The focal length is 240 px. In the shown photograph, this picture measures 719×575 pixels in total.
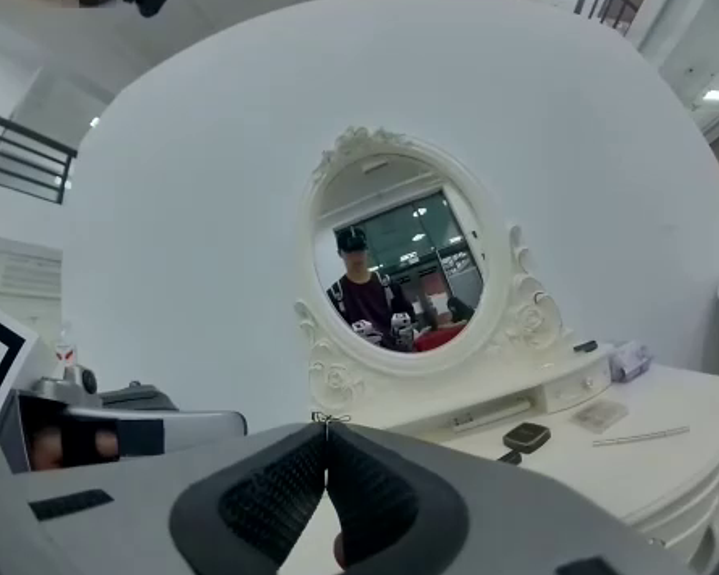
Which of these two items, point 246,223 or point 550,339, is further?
point 246,223

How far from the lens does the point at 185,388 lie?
2.381 feet

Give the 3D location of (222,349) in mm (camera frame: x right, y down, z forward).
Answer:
(-454, 205, 716)

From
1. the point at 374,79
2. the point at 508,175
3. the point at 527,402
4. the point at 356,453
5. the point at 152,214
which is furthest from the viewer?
the point at 152,214

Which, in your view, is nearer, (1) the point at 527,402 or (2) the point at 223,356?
(1) the point at 527,402

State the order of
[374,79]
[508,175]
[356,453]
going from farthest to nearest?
[374,79], [508,175], [356,453]

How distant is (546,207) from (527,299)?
26.0 cm

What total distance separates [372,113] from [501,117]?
15.68 inches

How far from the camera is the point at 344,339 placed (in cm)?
61.0

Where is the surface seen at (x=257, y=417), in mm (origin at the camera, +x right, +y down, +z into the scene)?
(-316, 412, 668)

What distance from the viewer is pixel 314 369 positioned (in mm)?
621

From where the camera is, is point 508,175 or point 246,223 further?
point 246,223

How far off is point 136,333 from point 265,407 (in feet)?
2.35

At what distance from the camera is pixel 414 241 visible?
2.218ft

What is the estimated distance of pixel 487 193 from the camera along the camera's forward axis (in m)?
0.60

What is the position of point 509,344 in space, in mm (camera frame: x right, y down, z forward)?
(369, 134, 549)

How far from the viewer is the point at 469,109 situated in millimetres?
646

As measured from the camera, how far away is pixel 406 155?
677mm

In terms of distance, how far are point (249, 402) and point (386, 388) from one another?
44.3cm

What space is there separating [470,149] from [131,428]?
832 mm

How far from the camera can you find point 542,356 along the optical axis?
20.51 inches

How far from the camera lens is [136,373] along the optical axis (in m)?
0.78

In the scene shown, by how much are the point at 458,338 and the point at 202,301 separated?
811 mm
